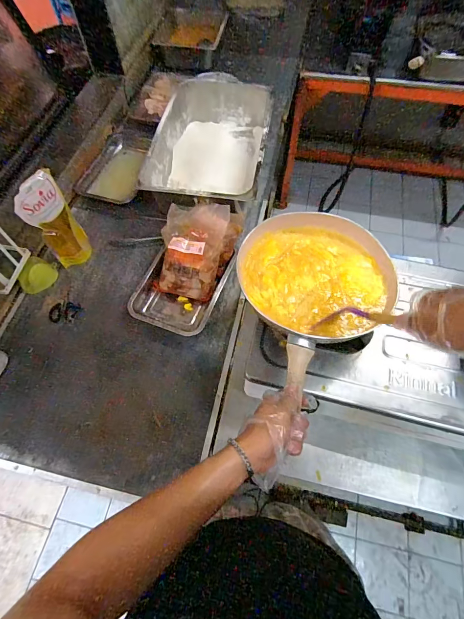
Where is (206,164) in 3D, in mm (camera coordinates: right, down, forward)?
(-86, -493, 1114)

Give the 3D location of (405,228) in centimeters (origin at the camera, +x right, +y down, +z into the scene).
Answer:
(107.9, -50.2, 203.8)

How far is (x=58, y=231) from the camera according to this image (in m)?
0.835

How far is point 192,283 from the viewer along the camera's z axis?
2.692 ft

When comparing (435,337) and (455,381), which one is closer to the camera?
(435,337)

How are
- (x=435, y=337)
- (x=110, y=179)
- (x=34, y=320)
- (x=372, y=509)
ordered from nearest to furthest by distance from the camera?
1. (x=435, y=337)
2. (x=34, y=320)
3. (x=110, y=179)
4. (x=372, y=509)

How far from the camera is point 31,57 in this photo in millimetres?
1060

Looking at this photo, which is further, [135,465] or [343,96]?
[343,96]

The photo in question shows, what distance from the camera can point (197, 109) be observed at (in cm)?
117.7

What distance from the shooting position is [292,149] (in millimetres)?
1837

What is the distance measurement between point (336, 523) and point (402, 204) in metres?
1.767

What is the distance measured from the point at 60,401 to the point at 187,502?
0.484m

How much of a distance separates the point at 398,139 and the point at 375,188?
271 millimetres

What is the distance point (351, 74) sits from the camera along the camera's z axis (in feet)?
5.116

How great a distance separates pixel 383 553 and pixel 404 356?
1.067 meters

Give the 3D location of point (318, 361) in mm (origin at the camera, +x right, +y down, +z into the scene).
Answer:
(178, 107, 672)

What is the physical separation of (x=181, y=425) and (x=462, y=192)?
2.097 metres

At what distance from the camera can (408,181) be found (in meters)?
1.946

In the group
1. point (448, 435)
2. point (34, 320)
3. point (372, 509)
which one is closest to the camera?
point (448, 435)

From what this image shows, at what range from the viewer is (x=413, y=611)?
1.203m

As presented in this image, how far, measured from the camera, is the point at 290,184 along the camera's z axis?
1.970m

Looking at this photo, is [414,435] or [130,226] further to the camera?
[130,226]

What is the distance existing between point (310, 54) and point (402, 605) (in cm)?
234.9
